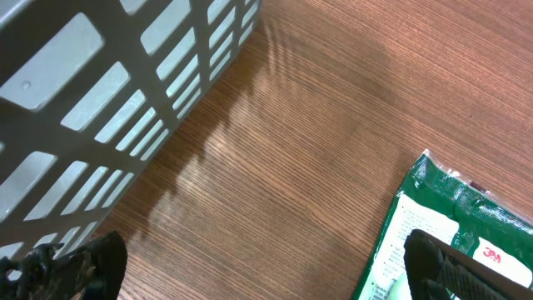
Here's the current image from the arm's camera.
Teleop check — nudging the hand 8 cm forward, would it still be short of the flat green package at pixel (454,229)?
Answer: yep
lateral offset of the flat green package at pixel (454,229) from the gripper fingers (centimeters)?
Answer: 15.6 cm to the right
